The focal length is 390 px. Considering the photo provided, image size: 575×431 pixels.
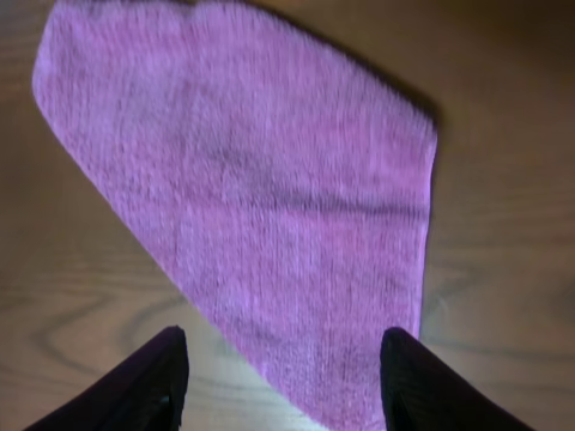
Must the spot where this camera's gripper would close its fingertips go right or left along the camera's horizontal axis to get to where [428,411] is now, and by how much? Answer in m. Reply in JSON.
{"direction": "right", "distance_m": 0.026}

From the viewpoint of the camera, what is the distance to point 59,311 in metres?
0.34

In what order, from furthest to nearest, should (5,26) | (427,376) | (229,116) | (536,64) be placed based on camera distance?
(5,26)
(229,116)
(536,64)
(427,376)

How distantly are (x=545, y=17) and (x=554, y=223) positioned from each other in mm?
112

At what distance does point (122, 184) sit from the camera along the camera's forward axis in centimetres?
29.6

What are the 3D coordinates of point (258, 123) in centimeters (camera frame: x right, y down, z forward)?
(-2.0, -6.3, 26.6)

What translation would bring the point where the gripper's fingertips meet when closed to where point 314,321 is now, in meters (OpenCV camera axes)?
(0.021, 0.039, 0.175)

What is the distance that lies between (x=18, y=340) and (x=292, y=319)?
0.927ft

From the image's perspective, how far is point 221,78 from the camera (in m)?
0.27

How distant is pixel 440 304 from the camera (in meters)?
0.24

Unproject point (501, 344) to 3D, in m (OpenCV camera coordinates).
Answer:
(0.129, 0.077, 0.235)

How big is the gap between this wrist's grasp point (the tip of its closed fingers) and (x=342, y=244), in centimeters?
16.7

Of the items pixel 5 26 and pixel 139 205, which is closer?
pixel 139 205

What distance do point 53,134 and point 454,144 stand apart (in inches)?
12.24

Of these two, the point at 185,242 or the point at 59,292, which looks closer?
the point at 185,242

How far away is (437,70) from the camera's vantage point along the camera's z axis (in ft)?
0.75

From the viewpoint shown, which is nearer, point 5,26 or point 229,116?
point 229,116

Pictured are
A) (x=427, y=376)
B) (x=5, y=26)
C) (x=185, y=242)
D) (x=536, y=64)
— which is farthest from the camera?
(x=5, y=26)

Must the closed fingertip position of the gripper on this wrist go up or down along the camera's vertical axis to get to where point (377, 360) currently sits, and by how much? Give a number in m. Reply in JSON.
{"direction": "down", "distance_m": 0.062}

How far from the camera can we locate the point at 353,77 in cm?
24.1

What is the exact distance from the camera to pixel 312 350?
273 mm

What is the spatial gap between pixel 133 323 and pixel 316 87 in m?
0.24

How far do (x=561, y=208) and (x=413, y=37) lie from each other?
5.06 inches

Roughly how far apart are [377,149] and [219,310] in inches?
6.42

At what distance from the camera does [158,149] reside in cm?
28.5

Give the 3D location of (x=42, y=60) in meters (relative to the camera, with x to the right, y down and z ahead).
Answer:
(-0.197, -0.125, 0.305)

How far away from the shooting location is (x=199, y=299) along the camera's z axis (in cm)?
29.6
